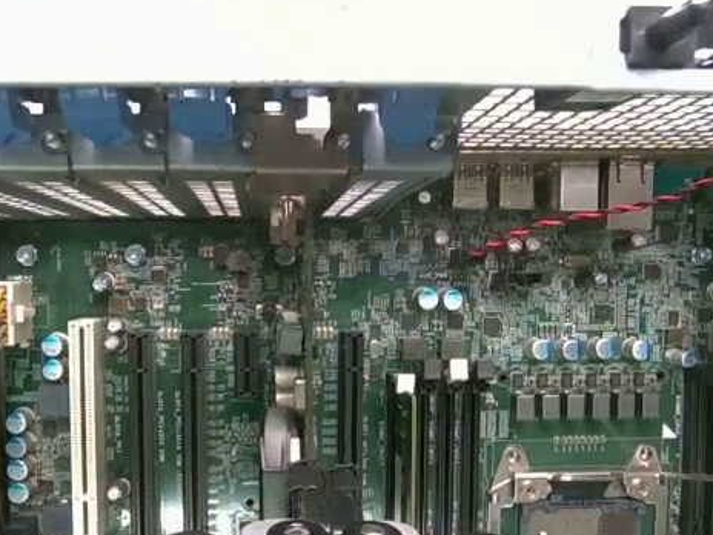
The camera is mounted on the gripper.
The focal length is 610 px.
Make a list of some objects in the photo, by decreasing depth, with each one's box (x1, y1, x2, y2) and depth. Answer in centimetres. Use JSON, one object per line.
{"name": "blue capacitor", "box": [443, 287, 464, 312], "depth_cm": 23.6}
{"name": "black PCIe slot", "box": [337, 332, 364, 467], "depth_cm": 23.3}
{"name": "black PCIe slot", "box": [180, 332, 207, 530], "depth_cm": 23.0}
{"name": "blue capacitor", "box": [5, 407, 35, 435], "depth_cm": 22.9}
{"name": "black RAM slot", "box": [234, 331, 261, 398], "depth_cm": 22.9}
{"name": "blue capacitor", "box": [40, 358, 65, 383], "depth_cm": 22.9}
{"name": "blue capacitor", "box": [40, 332, 68, 358], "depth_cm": 22.8}
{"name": "blue plastic clip", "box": [378, 88, 441, 146], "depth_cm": 11.7}
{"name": "blue plastic clip", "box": [167, 88, 234, 145], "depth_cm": 11.6}
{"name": "blue plastic clip", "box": [58, 88, 132, 146], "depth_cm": 11.6}

